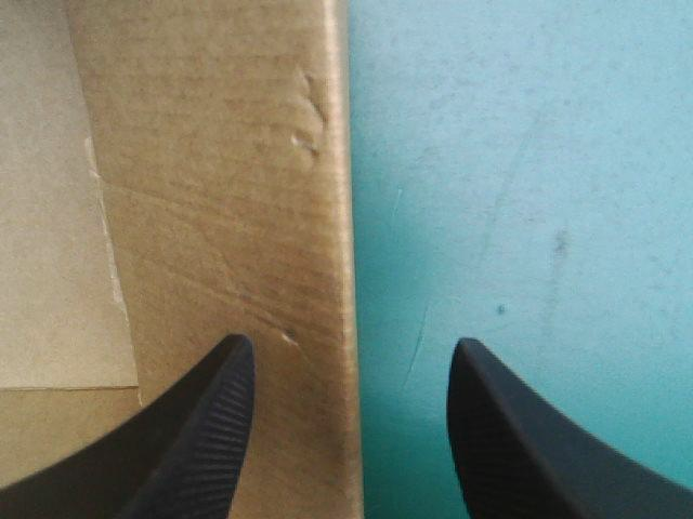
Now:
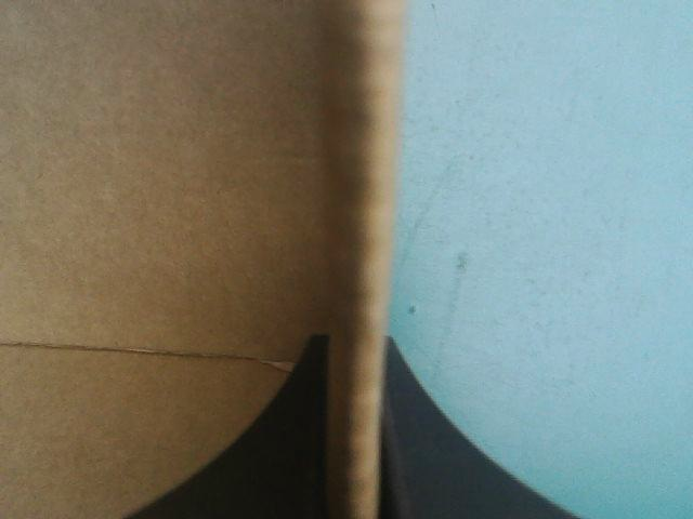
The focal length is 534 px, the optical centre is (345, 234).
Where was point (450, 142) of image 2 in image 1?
[537, 84]
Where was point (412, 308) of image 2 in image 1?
[500, 308]
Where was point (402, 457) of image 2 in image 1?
on the gripper
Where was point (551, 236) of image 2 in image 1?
[679, 196]
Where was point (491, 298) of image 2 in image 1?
[601, 285]
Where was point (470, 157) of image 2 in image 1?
[565, 102]
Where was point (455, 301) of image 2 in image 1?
[555, 293]
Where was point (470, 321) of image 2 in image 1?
[576, 316]
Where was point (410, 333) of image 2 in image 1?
[501, 338]
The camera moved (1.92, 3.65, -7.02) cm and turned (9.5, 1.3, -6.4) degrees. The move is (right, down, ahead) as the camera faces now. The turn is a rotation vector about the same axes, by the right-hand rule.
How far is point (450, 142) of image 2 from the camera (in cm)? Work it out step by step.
Same point in image 1: (537, 84)
Lens distortion: small
With the camera's turn undone = (537, 84) rotated by (-9.5, -1.3, 6.4) degrees = (528, 197)
Shift in x = 528 - 450 = 78 px
Pixels from centre = 528 - 345 = 183 px
Depth = (focal length * move right - pixels from centre * move ahead) / shift = (534 * 1.92 - 183 * (-7.02)) / 78 = (1025.28 - (-1284.66)) / 78 = 2309.94 / 78 = 29.6 cm
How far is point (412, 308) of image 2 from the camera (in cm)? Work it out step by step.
Same point in image 1: (500, 308)
Lens distortion: small
With the camera's turn undone = (500, 308) rotated by (-9.5, -1.3, 6.4) degrees = (478, 417)
Shift in y = 417 - 308 = 109 px
Pixels from centre = 417 - 234 = 183 px
Depth = (focal length * move down - pixels from centre * move ahead) / shift = (534 * 3.65 - 183 * (-7.02)) / 109 = (1949.1 - (-1284.66)) / 109 = 3233.76 / 109 = 29.7 cm
